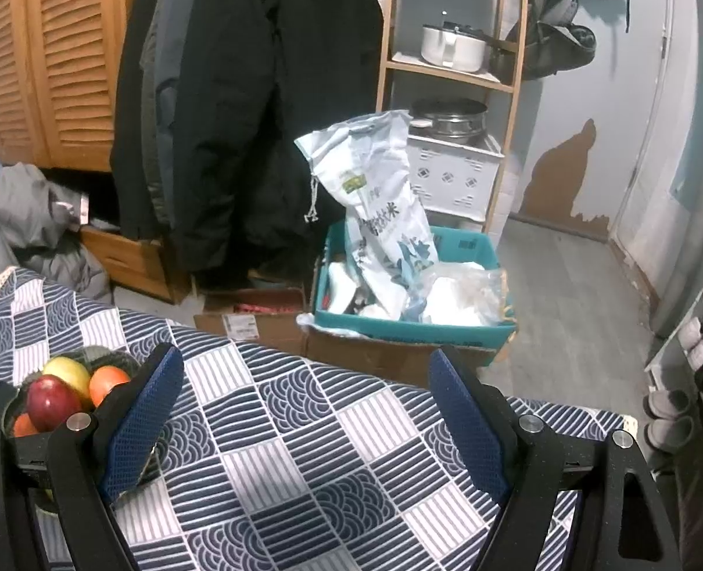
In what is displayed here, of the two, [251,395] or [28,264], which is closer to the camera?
[251,395]

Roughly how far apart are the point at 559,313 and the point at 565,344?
5.91 inches

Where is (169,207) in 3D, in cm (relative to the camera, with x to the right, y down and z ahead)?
(-34.8, -14.7, 61.7)

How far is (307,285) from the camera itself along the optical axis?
896 mm

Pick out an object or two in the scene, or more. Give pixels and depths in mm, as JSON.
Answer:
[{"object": "cloth", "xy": [300, 459], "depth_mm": 375}, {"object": "bowl", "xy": [113, 362], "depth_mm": 392}]

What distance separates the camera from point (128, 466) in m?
0.067

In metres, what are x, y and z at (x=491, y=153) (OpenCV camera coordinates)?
(0.297, -0.265, 0.669)

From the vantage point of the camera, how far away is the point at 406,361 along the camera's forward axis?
24.91 inches

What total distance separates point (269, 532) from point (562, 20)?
3.398 ft

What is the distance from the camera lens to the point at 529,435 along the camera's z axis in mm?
75

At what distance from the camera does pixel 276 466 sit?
1.184 ft

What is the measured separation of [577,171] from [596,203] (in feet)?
0.731

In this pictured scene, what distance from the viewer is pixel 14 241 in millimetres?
618

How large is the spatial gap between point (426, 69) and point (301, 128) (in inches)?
12.18

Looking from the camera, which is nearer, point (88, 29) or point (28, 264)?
point (88, 29)

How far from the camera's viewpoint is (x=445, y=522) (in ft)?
1.108

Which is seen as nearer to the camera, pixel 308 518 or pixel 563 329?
pixel 308 518

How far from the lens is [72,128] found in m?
0.637
